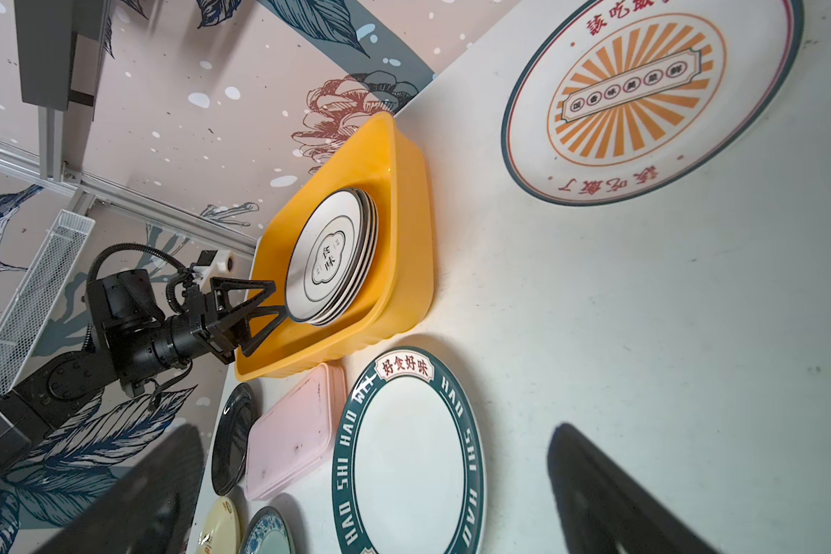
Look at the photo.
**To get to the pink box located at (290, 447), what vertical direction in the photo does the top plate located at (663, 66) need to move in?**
Down.

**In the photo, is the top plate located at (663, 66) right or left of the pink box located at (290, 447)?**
Right.

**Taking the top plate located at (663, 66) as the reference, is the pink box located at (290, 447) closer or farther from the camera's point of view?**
Farther.

